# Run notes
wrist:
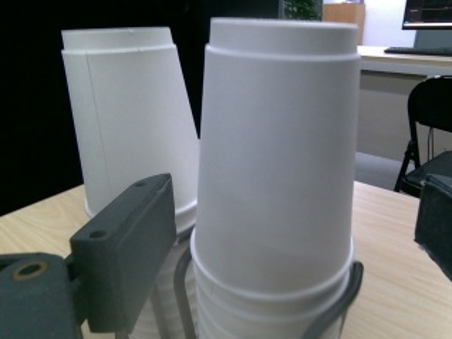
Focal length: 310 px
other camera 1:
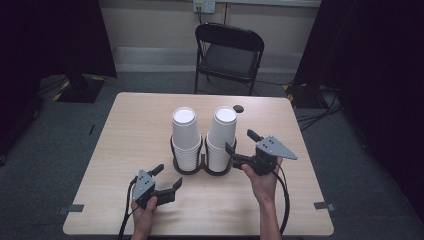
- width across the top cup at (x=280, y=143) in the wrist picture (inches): 2.5
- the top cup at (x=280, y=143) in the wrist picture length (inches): 4.3
